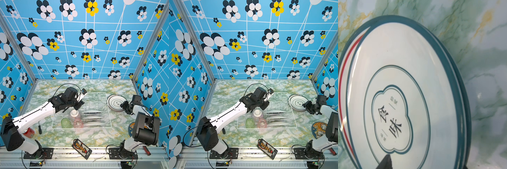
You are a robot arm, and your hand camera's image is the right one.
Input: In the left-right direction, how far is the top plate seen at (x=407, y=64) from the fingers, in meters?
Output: 0.011 meters left.
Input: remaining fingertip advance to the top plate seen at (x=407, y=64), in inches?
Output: 2.0 inches.
